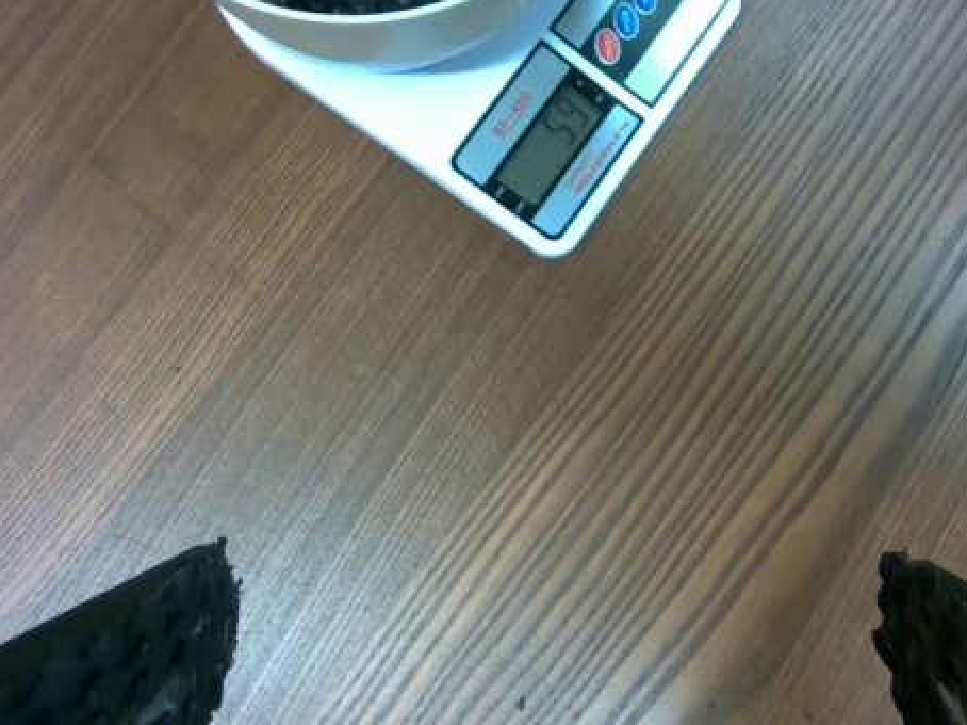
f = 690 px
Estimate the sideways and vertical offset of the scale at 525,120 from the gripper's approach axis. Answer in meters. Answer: Shift 0.020 m left and 0.029 m up.
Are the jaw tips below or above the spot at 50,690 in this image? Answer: In the image, the jaw tips are above the spot at 50,690.
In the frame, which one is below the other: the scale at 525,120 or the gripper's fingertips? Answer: The gripper's fingertips appear below the scale at 525,120 in the frame.
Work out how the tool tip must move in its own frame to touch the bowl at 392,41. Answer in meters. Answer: You'd move 0.057 m left, 0.062 m up and 0.167 m forward.
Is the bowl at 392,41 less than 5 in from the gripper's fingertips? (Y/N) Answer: N
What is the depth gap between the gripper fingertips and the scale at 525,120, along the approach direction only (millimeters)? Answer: 227 mm forward.
